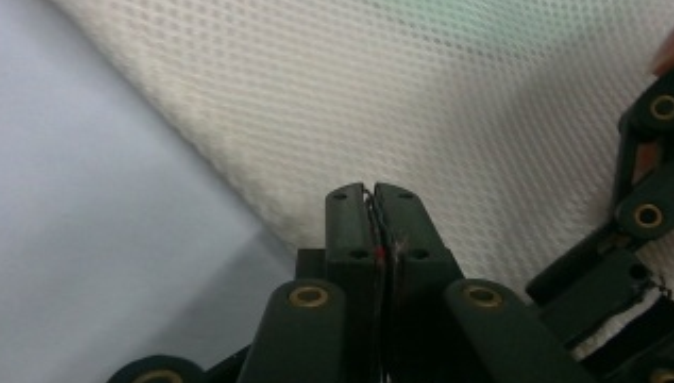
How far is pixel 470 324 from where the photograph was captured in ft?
0.20

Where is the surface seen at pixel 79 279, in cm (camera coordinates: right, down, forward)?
(-6.2, 2.1, 10.8)

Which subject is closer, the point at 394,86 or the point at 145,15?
the point at 145,15

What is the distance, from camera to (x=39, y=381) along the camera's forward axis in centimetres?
9.6

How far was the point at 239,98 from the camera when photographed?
137 millimetres

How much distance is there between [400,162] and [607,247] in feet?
0.20

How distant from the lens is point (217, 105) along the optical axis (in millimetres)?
133

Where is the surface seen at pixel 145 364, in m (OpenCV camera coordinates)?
(-0.024, 0.022, 0.057)

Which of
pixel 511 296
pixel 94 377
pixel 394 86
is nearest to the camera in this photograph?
pixel 511 296

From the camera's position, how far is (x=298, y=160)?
0.13 meters

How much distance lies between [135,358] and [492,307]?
3.19 inches

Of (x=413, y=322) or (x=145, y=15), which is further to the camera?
(x=145, y=15)

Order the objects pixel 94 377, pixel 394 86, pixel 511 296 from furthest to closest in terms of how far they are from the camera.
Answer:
pixel 394 86 → pixel 94 377 → pixel 511 296

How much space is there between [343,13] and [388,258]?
11.2 centimetres

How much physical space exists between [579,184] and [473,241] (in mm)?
50

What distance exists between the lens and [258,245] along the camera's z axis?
12.3 centimetres

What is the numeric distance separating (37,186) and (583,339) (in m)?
0.14

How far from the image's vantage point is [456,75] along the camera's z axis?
6.63 inches

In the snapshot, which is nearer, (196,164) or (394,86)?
(196,164)

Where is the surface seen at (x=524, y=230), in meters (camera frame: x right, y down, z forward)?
(0.058, 0.012, 0.145)

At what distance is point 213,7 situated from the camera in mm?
144

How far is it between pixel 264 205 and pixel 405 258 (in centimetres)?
5.8

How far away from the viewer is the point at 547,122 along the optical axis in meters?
0.17
